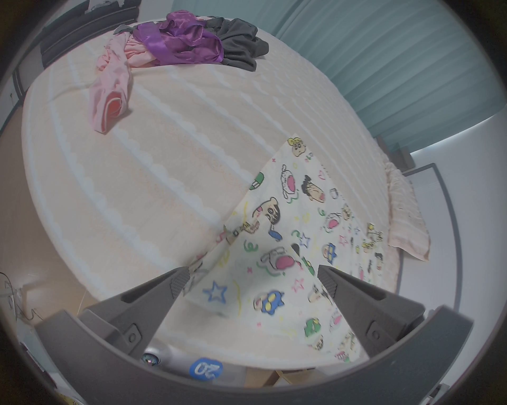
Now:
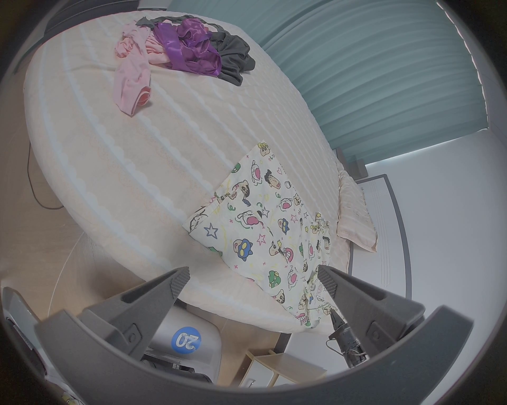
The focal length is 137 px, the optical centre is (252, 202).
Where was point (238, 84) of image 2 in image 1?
[252, 69]
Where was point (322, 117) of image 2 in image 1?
[354, 105]
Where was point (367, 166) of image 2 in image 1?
[412, 155]
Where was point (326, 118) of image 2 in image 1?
[358, 105]
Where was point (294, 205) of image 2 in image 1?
[343, 221]
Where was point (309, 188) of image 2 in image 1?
[358, 192]
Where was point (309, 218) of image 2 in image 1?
[361, 234]
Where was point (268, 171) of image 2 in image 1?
[307, 177]
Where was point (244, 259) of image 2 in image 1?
[271, 313]
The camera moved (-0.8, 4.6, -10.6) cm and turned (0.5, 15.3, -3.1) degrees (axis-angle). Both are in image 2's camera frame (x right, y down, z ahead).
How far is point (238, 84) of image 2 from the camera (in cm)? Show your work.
Same point in image 1: (252, 69)
Lens distortion: too large to triangulate
Depth: about 37.9 cm
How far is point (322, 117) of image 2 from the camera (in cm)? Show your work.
Same point in image 1: (354, 105)
Lens distortion: too large to triangulate
Depth: about 124.6 cm
